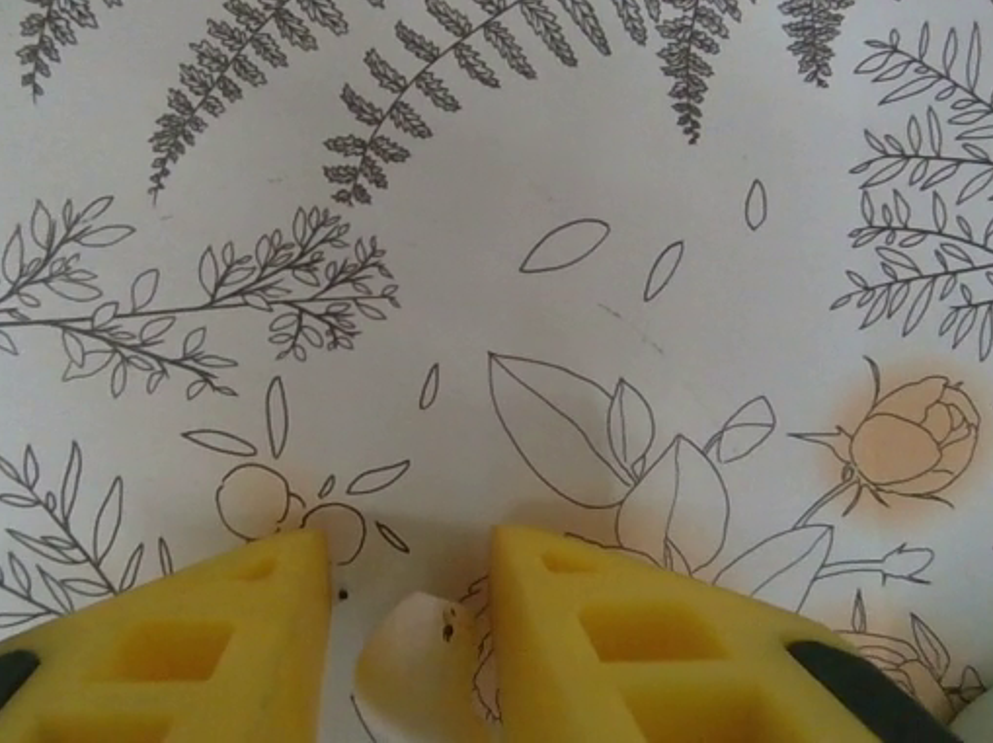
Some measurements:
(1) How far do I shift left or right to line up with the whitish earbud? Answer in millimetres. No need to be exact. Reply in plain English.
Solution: My estimate is 1 millimetre to the right.
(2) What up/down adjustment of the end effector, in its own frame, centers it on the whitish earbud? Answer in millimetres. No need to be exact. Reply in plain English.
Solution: Just 14 millimetres down.
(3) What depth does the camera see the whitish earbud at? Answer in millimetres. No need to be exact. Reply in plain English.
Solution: The depth is 95 millimetres.
